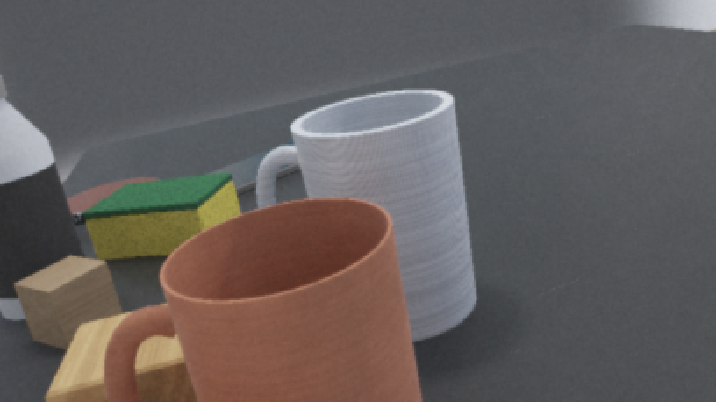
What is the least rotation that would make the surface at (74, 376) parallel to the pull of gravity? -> About 89°
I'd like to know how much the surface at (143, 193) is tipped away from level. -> About 0°
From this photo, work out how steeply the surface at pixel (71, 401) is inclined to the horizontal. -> About 90°
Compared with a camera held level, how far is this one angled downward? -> About 20°
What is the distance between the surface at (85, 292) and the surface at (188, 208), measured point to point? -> About 10.2 cm
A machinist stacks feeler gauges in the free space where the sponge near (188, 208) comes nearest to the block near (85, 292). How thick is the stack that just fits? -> About 7.0 cm
